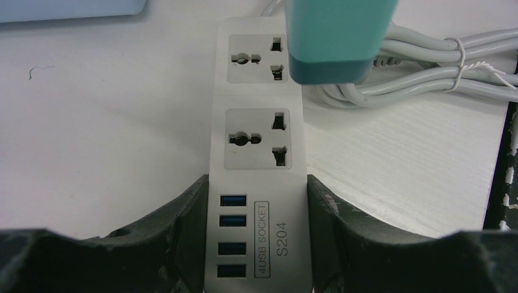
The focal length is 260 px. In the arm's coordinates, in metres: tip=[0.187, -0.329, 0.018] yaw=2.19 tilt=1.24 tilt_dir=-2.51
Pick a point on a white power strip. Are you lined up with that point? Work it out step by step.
White power strip: pixel (257, 183)
Spot straight below the gripper: (259, 180)
Error right in the image ≈ -0.001 m
Error up in the image ≈ -0.007 m
Image right, in the arm's axes = (cos(yaw), sin(yaw)) = (cos(2.19), sin(2.19)) = (-0.580, 0.814)
Image up, in the arm's axes = (-sin(yaw), cos(yaw)) = (-0.814, -0.580)
Move = error right × image right + error up × image up = -0.001 × (-0.580, 0.814) + (-0.007) × (-0.814, -0.580) = (0.006, 0.003) m
Target = tip + move = (0.187, -0.329) + (0.006, 0.003) = (0.193, -0.326) m
Length of the move = √(0.006² + 0.003²) = 0.007 m
Lined up (within 0.02 m)? 0.007 < 0.02, so yes
